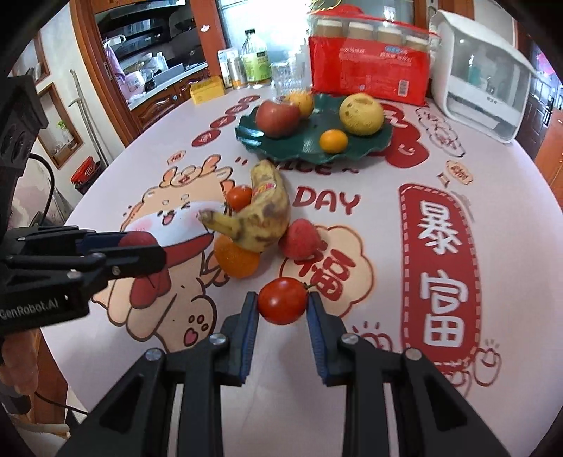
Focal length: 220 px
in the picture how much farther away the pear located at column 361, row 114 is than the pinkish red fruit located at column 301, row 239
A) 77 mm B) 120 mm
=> A) 77 mm
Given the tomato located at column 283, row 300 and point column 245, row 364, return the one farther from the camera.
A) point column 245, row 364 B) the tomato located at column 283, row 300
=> B) the tomato located at column 283, row 300
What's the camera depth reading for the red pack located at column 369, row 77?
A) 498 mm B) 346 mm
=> B) 346 mm
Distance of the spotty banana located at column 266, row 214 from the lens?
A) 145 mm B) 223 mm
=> A) 145 mm
